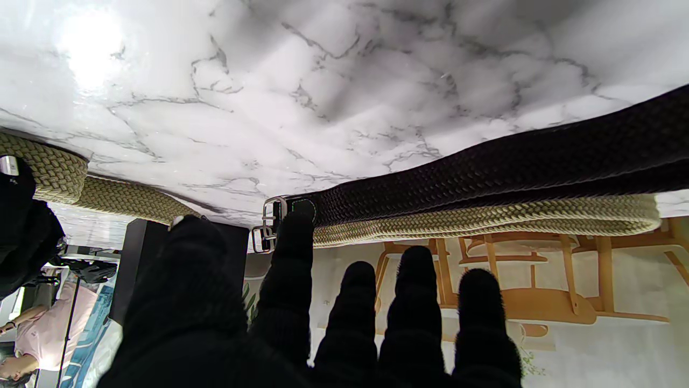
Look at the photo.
Question: Give the depth of the point at (357, 82) relative to the camera.
A. 6.5cm
B. 13.2cm
Answer: B.

Question: How far into the scene is the point at (439, 265), counting from the camera?
A. 64.4cm
B. 22.8cm
C. 38.3cm
Answer: A.

Question: From where the camera sits, does the point at (623, 67) lie nearer than the point at (581, 257)?
A. No
B. Yes
Answer: B.

Question: How far away does the point at (562, 183) sit from the point where this was shot?
A. 6.2cm
B. 23.7cm
C. 9.7cm
D. 15.1cm
Answer: D.

Question: Let me know the depth of the point at (234, 149).
A. 20.1cm
B. 6.7cm
C. 35.0cm
D. 11.6cm
Answer: A.

Question: Tell me the distance from the viewpoint to the point at (412, 228).
A. 19.1cm
B. 12.5cm
C. 29.1cm
Answer: C.

